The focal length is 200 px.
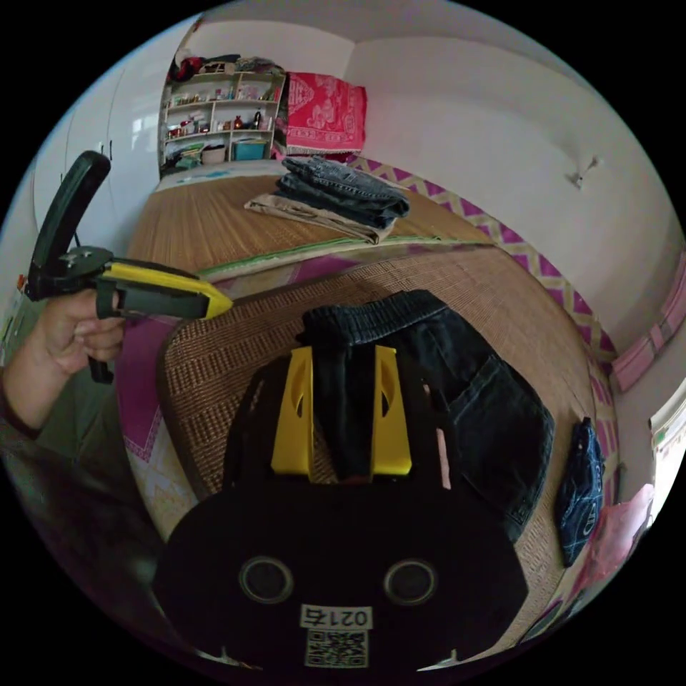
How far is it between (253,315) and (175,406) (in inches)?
7.29

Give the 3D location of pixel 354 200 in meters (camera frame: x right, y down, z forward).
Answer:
(0.029, -0.428, 0.493)

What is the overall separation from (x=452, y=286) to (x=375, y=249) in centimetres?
26.2

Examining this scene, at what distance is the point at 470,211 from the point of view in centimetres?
144.7

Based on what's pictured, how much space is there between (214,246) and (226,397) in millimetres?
407

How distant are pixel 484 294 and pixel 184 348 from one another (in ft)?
2.793

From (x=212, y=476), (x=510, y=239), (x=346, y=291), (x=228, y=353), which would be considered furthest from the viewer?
(x=510, y=239)

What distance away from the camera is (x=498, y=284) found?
72.6 cm

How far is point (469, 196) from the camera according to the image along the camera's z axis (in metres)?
1.374

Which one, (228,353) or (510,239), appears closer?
(228,353)

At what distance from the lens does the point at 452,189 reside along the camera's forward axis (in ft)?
4.774

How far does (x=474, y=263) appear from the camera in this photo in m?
0.773

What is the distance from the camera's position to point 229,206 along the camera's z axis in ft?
1.880

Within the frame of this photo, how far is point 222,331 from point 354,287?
0.269m

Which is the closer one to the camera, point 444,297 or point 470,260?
point 444,297

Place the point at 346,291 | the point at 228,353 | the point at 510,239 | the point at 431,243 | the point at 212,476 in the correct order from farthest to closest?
the point at 510,239
the point at 431,243
the point at 346,291
the point at 228,353
the point at 212,476

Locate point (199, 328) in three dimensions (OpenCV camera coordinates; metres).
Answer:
(-0.231, -0.035, 0.277)

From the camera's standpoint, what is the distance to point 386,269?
503mm

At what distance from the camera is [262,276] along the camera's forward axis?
0.393 metres

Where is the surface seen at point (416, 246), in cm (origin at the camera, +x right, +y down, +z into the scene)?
(26.7, -37.6, 66.2)

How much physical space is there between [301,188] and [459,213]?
183.9 centimetres

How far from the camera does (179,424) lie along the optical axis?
19.8cm

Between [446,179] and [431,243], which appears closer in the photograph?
[431,243]
